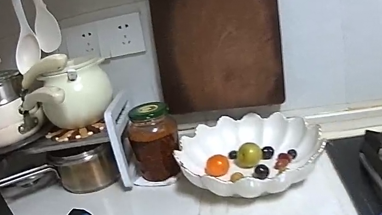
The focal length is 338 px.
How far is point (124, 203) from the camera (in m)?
0.608
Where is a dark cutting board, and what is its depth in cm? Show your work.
Pixel: (219, 19)
Edges: (152, 26), (278, 13)
Span in the image = sqrt((278 - 152)**2 + (26 - 13)**2) = 127 px
True span ~ 26.8 cm
Distance from the camera = focal length * true span / span in the image = 338 * 26.8 / 127 = 71.3 cm
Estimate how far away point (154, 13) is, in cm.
67.7
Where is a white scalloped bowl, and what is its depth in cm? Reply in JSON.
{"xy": [297, 132], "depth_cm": 70.7}
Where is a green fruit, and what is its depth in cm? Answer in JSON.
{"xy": [247, 155], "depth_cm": 64.9}
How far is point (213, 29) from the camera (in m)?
0.687
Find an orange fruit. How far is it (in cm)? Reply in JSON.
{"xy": [216, 163], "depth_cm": 63.9}
